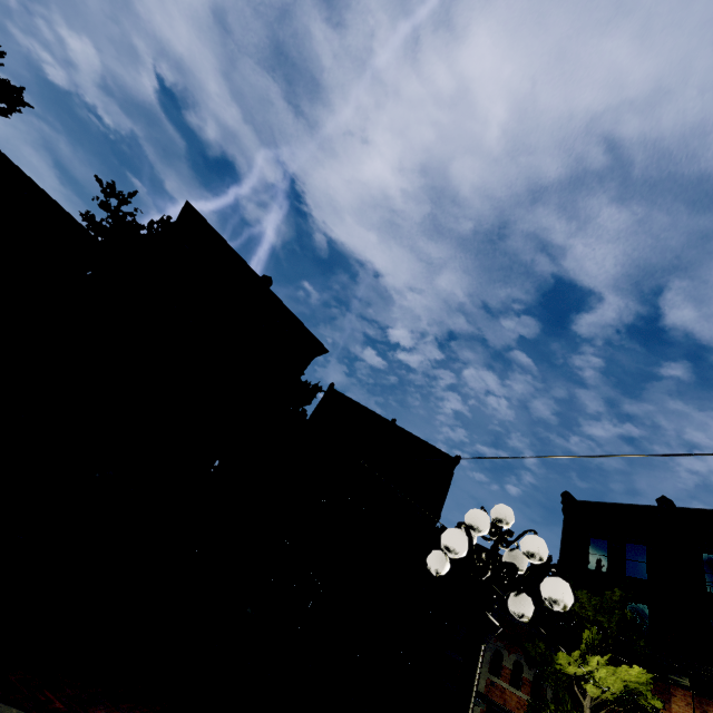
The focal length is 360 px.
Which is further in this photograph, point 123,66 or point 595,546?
point 123,66

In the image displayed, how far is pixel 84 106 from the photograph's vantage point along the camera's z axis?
73.6m

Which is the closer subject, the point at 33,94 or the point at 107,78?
the point at 33,94

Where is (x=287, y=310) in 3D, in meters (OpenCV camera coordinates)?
(-4.29, -2.90, 22.33)

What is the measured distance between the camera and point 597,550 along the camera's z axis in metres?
20.8

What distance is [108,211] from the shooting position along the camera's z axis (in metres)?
12.1

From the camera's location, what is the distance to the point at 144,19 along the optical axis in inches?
2955

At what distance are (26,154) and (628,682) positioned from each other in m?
107

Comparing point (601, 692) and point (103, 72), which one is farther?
point (103, 72)

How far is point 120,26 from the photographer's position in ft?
242

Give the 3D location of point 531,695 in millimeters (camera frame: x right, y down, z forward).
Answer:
(8475, 16385, 17219)

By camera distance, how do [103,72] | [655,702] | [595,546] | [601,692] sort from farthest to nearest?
[103,72], [595,546], [601,692], [655,702]

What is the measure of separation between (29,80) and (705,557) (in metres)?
114

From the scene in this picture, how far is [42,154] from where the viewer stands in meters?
71.2

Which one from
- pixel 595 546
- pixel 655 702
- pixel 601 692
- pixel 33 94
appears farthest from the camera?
pixel 33 94

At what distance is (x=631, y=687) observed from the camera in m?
14.2

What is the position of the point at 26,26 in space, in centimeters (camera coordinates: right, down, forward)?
(-6208, -6208, 6700)

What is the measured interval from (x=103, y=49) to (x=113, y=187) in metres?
95.2

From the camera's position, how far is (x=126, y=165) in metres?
78.8

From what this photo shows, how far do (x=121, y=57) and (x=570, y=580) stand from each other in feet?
363

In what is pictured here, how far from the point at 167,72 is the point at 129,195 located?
95008 mm

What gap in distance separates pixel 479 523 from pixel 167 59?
4310 inches

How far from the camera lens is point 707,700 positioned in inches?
570
